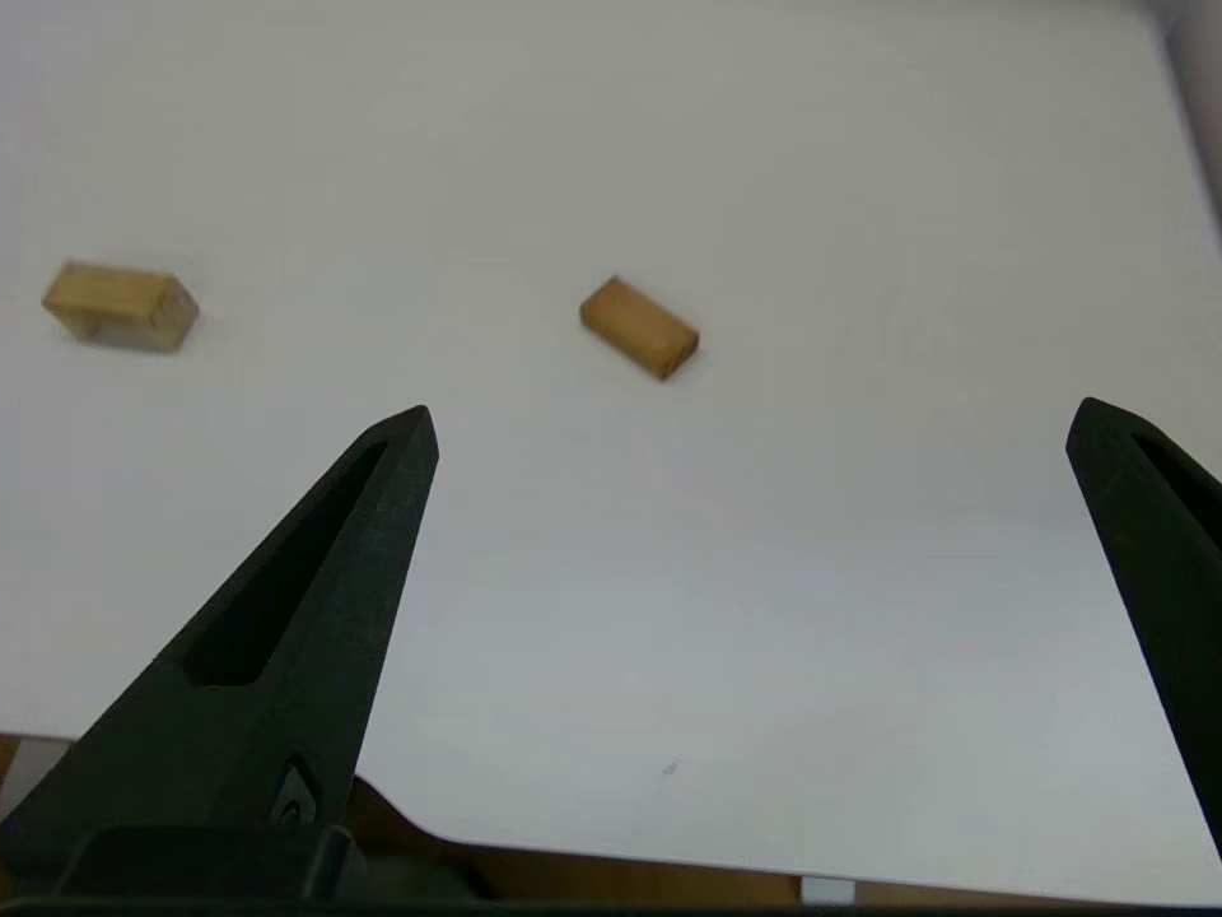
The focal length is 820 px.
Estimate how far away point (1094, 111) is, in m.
0.54
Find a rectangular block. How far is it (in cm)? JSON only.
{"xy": [640, 329], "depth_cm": 42.1}
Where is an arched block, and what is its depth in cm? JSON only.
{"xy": [120, 305], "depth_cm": 41.1}
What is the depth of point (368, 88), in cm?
53.9
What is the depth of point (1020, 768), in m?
0.34
